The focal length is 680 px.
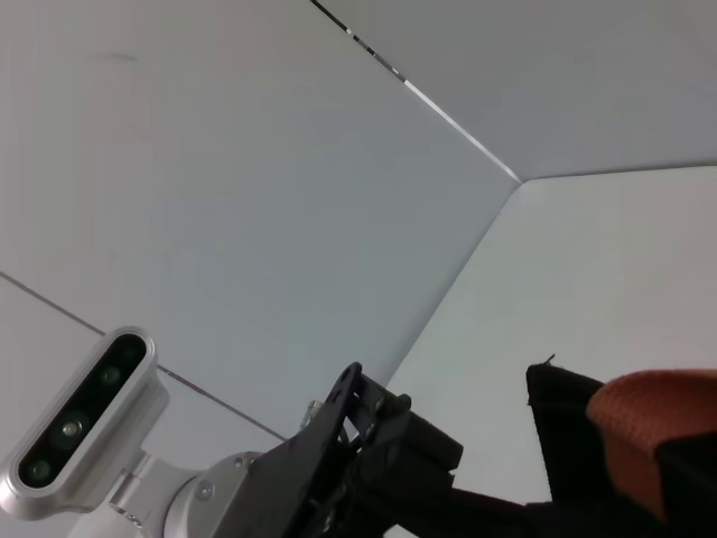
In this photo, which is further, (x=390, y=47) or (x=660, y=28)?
(x=390, y=47)

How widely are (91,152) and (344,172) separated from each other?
0.26 m

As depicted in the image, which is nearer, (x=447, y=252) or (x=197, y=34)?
(x=197, y=34)

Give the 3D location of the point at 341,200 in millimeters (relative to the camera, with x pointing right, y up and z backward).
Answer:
(-28, 79, -757)

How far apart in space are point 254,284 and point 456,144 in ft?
0.94

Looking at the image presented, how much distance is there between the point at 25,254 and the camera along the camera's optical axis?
65.4cm

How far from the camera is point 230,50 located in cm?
69.9

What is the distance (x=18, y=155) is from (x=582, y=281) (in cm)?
53.1

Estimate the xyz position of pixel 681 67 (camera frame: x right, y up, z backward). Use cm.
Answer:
(21.8, 14.0, -47.2)

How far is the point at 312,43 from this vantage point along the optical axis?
0.73 m

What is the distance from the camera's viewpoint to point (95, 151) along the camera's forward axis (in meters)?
0.67

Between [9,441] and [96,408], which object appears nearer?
[96,408]

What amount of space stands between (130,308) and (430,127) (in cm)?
38.5

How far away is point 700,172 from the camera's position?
55.9cm

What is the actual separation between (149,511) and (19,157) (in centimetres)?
47.1

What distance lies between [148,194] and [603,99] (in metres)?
0.44

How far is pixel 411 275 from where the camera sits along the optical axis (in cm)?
79.6

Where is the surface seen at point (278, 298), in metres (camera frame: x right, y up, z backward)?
(-0.096, -0.031, -0.744)

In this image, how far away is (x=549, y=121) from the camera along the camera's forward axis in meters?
0.65

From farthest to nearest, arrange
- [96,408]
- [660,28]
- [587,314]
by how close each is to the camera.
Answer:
[587,314] → [660,28] → [96,408]

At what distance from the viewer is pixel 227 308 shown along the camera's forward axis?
726 mm

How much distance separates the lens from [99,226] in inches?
26.52

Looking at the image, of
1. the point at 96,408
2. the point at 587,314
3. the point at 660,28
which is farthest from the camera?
the point at 587,314
